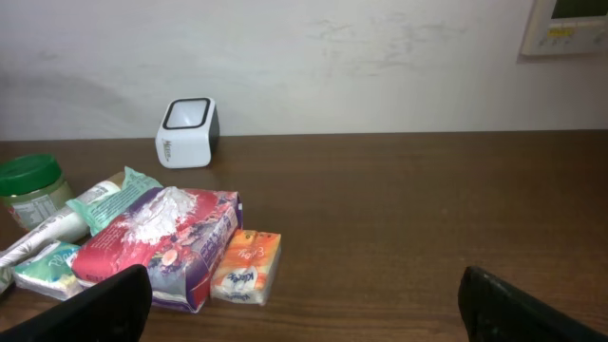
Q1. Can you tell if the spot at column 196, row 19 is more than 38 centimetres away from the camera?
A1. yep

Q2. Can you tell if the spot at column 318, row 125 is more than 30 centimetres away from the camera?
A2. yep

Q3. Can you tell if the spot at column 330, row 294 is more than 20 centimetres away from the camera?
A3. yep

